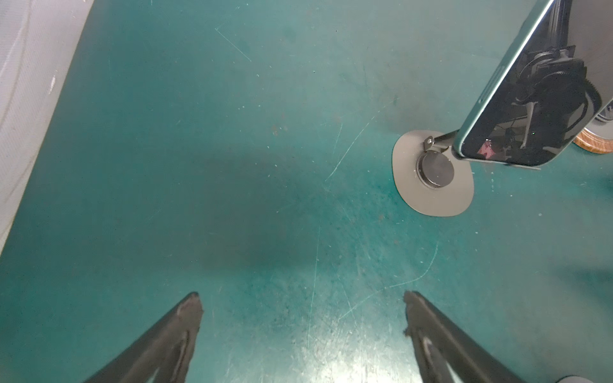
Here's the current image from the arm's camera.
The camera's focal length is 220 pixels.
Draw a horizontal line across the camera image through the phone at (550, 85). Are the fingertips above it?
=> No.
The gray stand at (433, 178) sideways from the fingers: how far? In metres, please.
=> About 0.125 m to the right, I think.
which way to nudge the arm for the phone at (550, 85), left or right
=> From what I can see, right.
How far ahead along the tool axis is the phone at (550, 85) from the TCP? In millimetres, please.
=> 67 mm.
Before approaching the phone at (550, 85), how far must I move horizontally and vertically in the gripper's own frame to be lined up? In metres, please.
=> Move 0.139 m to the right and 0.081 m up.
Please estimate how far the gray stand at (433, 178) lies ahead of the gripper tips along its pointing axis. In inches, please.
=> It's 4.8 in.
